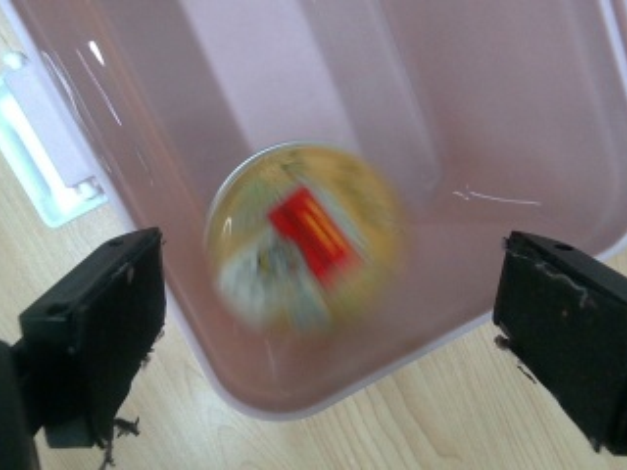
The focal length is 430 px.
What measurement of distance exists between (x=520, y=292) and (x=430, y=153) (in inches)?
7.15

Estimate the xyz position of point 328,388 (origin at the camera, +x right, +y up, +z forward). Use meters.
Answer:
(0.005, -0.050, 0.138)

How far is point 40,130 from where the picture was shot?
108mm

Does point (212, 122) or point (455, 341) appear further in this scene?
point (455, 341)

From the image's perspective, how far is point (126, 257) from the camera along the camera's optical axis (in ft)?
0.26

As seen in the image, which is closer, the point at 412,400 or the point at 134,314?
the point at 134,314

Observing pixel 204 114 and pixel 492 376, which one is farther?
pixel 492 376

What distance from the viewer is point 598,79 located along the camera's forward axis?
0.480 ft

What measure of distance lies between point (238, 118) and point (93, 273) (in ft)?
0.59

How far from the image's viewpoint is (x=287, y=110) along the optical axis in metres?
0.24

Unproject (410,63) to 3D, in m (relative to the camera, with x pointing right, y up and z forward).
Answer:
(0.055, 0.098, 0.247)

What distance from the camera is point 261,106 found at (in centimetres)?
23.8

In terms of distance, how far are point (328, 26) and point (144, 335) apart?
0.691ft

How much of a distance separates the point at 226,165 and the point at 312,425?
0.17m

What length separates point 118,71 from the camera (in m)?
0.22

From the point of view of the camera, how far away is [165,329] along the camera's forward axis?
249mm

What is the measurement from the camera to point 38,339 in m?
0.06
